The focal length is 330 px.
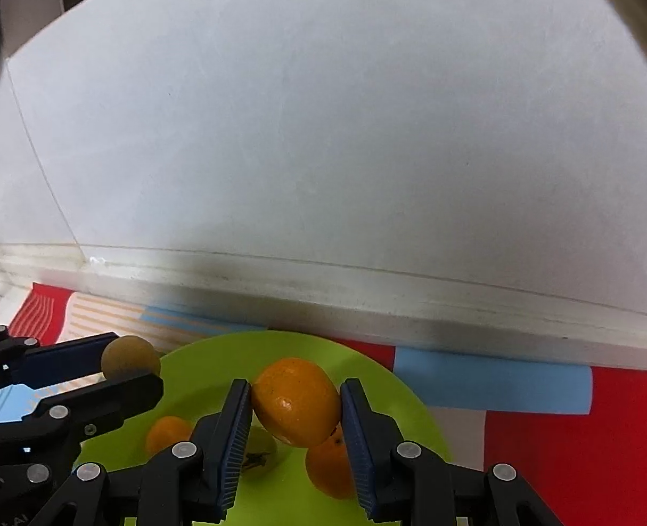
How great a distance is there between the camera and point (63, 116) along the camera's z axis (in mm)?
149

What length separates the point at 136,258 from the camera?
226 millimetres

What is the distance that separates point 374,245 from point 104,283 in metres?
0.221

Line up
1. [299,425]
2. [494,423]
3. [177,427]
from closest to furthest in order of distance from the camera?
[299,425], [177,427], [494,423]

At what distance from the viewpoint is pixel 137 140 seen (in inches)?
6.25

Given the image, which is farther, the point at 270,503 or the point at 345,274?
the point at 345,274

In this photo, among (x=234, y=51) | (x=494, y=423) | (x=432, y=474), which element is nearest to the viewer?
(x=432, y=474)

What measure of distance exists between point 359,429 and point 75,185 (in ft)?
0.802

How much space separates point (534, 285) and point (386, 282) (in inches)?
3.69

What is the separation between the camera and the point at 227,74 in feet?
0.425

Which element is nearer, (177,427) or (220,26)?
(220,26)

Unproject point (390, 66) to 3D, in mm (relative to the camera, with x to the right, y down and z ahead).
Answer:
(29, -82, 117)

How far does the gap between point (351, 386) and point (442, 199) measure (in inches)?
3.90

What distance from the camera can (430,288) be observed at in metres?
0.187

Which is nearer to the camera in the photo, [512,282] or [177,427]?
[177,427]

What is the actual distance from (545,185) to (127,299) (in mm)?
299

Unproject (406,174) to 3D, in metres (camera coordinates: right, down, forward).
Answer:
(0.039, -0.042, 0.148)

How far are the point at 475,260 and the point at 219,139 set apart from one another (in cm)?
15.1

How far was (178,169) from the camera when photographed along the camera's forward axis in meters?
0.169

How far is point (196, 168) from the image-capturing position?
16.7 cm

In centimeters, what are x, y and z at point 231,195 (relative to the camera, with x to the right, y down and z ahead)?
(-5.1, -3.8, 17.6)

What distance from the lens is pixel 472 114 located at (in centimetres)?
12.1

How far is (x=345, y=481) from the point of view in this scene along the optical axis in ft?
0.408
